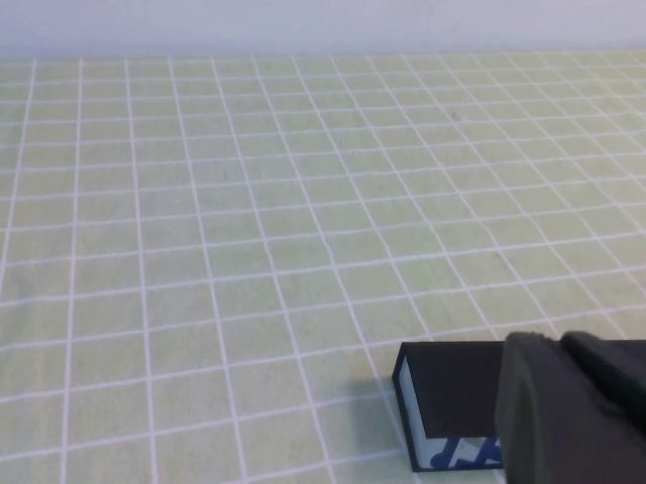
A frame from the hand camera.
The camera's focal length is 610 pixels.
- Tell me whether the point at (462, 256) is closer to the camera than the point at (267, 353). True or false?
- false
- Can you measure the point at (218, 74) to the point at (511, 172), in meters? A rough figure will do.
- 0.34 m
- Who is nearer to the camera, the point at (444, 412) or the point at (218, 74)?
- the point at (444, 412)
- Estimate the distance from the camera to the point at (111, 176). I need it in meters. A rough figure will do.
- 0.54 m
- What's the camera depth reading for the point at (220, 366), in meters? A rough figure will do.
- 0.40 m
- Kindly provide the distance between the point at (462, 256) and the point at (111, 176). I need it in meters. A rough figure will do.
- 0.31 m
